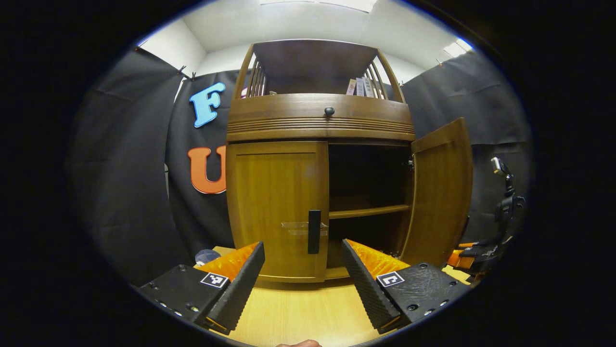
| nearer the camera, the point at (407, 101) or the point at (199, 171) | the point at (199, 171) |
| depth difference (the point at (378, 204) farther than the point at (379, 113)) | 0.085 m |
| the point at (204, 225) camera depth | 0.732 m |
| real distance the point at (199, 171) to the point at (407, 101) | 1.816 m |
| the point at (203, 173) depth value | 0.734 m |
